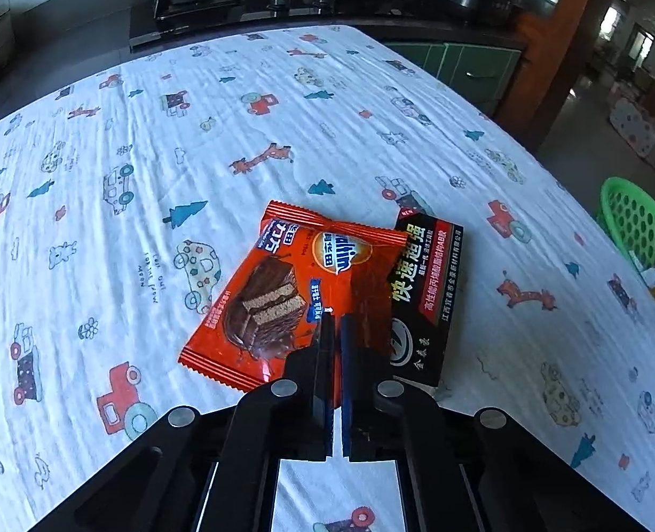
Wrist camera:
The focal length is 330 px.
The cartoon-print tablecloth located at [122, 151] is how far from the camera?
1) 23.2 centimeters 2) 14.2 centimeters 3) 8.7 centimeters
1)
Camera distance of the point at [96, 37]?
1) 91.2 centimeters 2) 188.0 centimeters 3) 44.3 centimeters
3)
Out of the point at [527, 59] and the red chocolate-cake wrapper located at [282, 295], which is closer in?
1) the red chocolate-cake wrapper located at [282, 295] 2) the point at [527, 59]
1)
The point at [620, 208] — depth?
1) 24.8 centimeters 2) 37.5 centimeters
2)
